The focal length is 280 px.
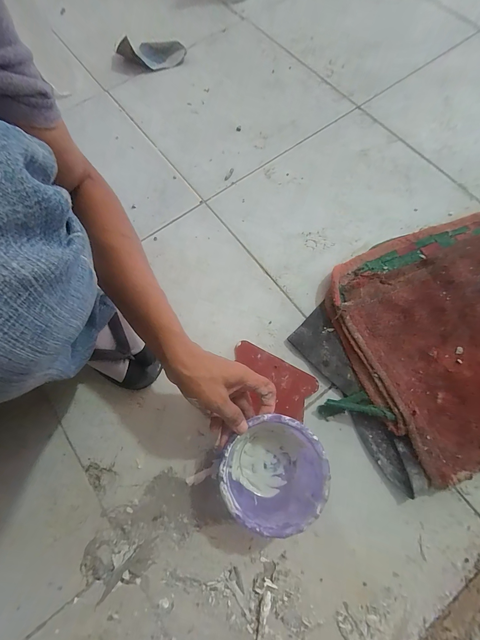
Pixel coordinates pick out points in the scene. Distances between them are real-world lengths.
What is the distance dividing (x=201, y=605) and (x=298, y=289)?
452 millimetres

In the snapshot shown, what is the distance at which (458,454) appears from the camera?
37.6 centimetres

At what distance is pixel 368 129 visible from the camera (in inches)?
23.05

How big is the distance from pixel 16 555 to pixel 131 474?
175 mm

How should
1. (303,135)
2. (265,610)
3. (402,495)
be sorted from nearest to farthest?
(265,610) < (402,495) < (303,135)

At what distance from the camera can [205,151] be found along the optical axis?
0.59 meters

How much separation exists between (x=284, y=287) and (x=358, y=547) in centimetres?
37.9

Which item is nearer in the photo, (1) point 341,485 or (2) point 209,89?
(1) point 341,485

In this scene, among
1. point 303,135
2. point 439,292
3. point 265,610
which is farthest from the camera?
point 303,135

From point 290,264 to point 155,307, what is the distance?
0.27m

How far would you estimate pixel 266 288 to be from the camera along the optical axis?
0.48 m

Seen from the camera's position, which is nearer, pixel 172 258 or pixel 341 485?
pixel 341 485

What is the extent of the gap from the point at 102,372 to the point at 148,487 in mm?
176

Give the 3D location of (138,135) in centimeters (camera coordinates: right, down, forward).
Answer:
(-21.6, -39.4, 60.3)

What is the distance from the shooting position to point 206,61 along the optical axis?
0.67 metres

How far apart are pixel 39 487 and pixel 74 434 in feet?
0.26

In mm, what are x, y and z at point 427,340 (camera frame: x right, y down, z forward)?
(282, 31, 426)

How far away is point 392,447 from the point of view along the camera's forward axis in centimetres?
39.6

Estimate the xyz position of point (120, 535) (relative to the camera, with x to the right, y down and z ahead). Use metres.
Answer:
(-0.161, 0.290, 0.381)

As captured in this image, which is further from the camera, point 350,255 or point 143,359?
point 350,255

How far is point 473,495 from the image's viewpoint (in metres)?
0.38

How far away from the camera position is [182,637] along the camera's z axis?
346mm

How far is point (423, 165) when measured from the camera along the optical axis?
0.54 meters
